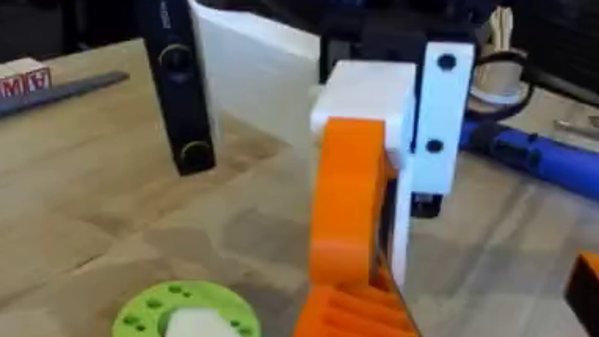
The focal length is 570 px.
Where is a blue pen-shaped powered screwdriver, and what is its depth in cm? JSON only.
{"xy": [585, 171], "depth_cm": 61.3}
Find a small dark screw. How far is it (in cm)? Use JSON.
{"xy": [446, 61], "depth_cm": 22.9}
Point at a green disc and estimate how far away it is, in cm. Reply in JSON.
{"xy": [141, 318], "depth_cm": 35.0}
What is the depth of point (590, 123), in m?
0.81
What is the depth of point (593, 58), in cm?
169.8
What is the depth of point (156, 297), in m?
0.37
